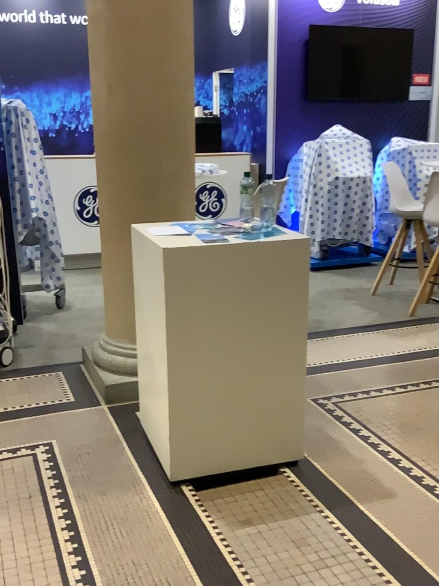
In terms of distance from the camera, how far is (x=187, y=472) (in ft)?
9.07

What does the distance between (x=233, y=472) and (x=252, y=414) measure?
0.27m

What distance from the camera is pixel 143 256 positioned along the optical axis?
9.44ft

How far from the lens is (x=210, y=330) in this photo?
104 inches

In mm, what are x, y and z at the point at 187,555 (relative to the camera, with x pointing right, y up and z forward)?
(-107, -898, 2304)

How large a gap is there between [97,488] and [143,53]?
205 centimetres

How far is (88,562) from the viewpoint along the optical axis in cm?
226

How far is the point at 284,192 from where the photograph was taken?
3.13 m

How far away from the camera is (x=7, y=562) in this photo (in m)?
2.27

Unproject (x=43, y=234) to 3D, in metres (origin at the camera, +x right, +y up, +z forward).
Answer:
(-1.28, 0.43, 5.00)

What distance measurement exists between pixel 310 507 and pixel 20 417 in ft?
5.20

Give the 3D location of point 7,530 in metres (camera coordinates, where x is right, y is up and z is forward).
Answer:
(-0.77, -0.86, 2.45)

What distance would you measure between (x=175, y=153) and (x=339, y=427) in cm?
162

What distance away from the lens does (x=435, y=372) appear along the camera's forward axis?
13.0ft

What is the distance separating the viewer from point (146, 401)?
3057 millimetres

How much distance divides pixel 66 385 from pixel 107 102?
1548 mm

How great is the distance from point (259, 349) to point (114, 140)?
1381mm

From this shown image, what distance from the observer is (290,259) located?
8.83 ft
